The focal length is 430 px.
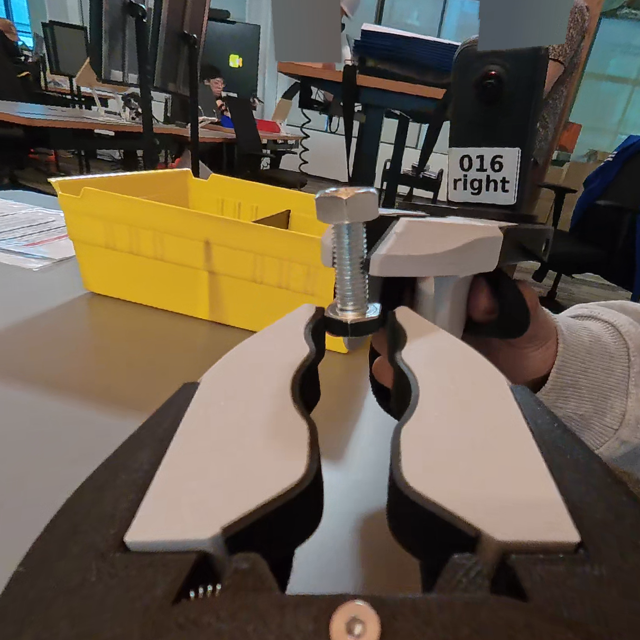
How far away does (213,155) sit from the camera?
4.043 meters

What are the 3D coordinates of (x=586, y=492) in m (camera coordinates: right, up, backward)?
(0.044, -0.029, -0.064)

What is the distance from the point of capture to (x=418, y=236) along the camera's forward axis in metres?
0.129

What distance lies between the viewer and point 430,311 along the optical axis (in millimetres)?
151

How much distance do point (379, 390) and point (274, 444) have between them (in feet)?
0.541

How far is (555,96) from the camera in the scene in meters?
1.842

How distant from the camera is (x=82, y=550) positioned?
6.5 centimetres

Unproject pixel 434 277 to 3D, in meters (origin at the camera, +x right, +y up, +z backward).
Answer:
(0.040, 0.014, -0.145)

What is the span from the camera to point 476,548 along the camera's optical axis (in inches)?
2.36

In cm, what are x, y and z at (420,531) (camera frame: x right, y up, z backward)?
(1.7, -3.6, -6.9)

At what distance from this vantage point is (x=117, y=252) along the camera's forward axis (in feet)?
1.318

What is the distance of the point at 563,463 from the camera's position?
70 mm

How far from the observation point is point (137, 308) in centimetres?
42.4
